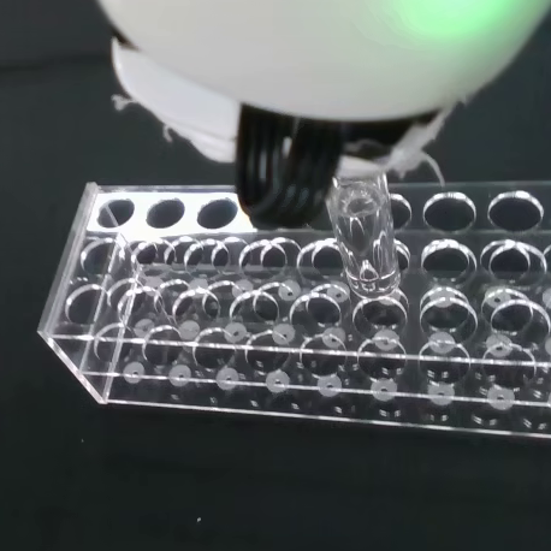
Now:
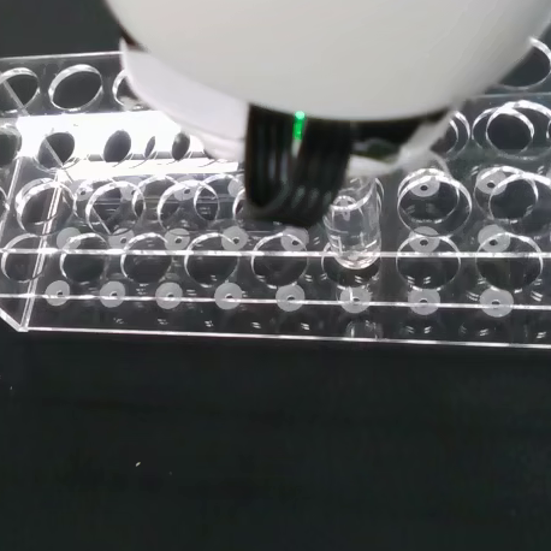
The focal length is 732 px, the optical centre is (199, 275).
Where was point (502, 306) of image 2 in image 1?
[505, 401]
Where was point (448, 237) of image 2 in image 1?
[460, 344]
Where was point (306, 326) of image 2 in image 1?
[339, 409]
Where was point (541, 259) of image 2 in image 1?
[535, 366]
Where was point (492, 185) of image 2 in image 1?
[498, 301]
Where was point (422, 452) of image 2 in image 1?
[438, 520]
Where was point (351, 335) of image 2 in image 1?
[379, 418]
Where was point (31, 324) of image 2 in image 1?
[110, 397]
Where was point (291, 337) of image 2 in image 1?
[329, 418]
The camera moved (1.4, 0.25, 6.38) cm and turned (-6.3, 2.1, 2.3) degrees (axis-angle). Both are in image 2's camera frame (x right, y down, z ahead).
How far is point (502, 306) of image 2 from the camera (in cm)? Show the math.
Same point in image 1: (505, 401)
Lens distortion: small
Without the rotation = (505, 401) rotated by (6.3, -2.1, -2.3) degrees = (474, 307)
Disparity in x = 474 - 502 = -28 px
Pixels from centre = 474 - 199 = 275 px
Depth = (focal length * move right - pixels from centre * move ahead) / disparity = (732 * 1.4 - 275 * 6.38) / (-28) = (1024.8 - 1754.5) / (-28) = -729.7 / (-28) = 26.1 cm
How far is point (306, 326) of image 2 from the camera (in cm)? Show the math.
Same point in image 1: (339, 409)
Lens distortion: small
Without the rotation = (339, 409) rotated by (6.3, -2.1, -2.3) degrees = (313, 322)
Disparity in x = 313 - 306 = 7 px, too small to triangulate
Depth by eye ≈ 27.1 cm
